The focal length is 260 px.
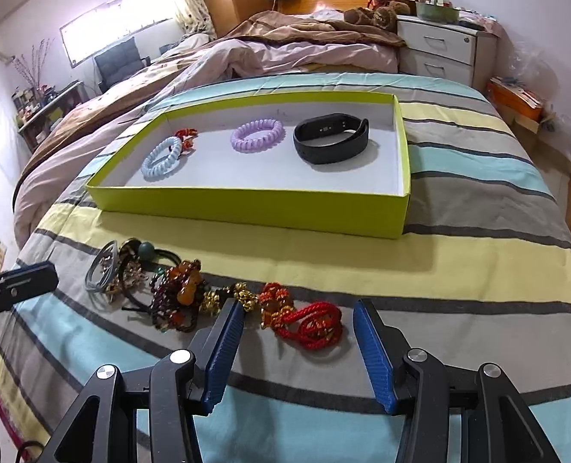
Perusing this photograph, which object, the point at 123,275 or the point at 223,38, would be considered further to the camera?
the point at 223,38

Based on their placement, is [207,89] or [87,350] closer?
[87,350]

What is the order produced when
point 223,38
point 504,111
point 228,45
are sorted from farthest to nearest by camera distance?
point 223,38, point 504,111, point 228,45

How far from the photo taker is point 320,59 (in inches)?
33.69

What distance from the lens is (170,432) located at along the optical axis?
0.147 feet

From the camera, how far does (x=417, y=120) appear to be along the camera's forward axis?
0.766 feet

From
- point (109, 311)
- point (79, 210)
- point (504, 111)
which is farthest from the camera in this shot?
point (504, 111)

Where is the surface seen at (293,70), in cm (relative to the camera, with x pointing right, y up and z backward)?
(2.2, 58.9, -84.0)

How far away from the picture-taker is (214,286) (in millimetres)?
147

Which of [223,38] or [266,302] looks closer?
[266,302]

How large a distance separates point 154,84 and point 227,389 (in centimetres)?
104.0

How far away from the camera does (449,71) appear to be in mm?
837

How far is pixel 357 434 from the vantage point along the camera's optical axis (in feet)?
0.272

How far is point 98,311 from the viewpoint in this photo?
148 millimetres

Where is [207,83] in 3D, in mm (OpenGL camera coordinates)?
(-243, 454, -693)

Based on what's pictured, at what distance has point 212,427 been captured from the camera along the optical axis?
9.3 cm

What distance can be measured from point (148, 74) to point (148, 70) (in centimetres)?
41.4

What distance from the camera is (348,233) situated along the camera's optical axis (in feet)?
0.497

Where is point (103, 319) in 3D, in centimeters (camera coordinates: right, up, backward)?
(-12.6, -5.9, -14.3)

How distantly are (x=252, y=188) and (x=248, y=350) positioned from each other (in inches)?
3.35

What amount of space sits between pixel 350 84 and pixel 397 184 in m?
0.229

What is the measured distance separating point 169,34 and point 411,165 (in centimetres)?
310.7

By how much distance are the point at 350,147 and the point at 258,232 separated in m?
0.096
